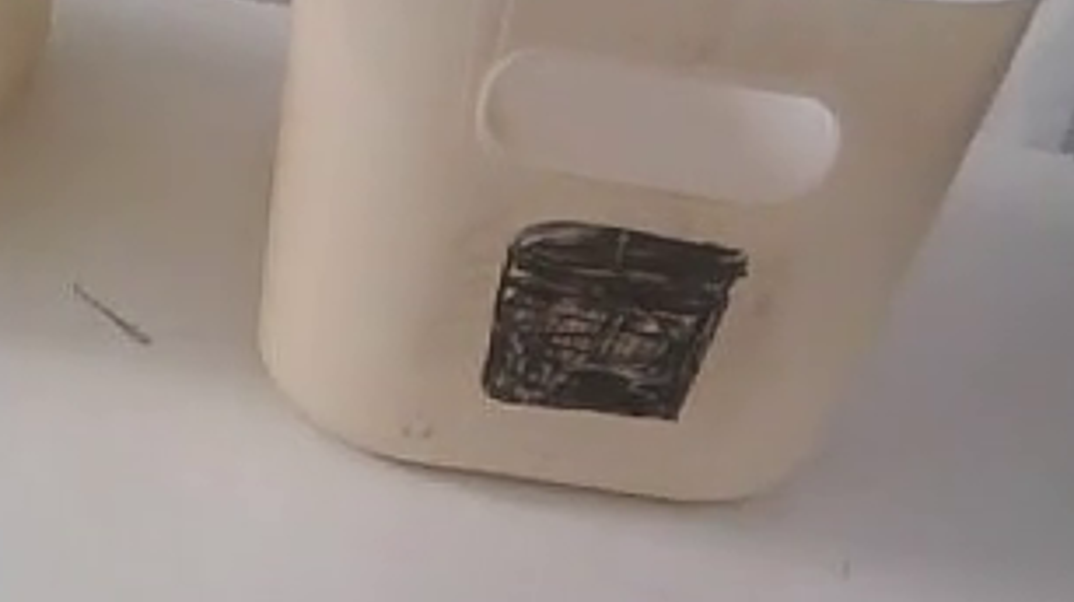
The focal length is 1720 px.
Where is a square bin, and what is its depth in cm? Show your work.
Location: (620, 271)
Edge pixels: (294, 21), (892, 286)
Size in pixels = sqrt((892 - 294)**2 + (286 - 21)**2) = 654 px
Real size ~ 15.4 cm
Distance from the camera = focal length * real size / size in pixels = 1720 * 15.4 / 654 = 40.5 cm
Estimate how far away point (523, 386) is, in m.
0.436
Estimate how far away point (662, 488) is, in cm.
46.0
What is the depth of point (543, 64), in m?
0.379
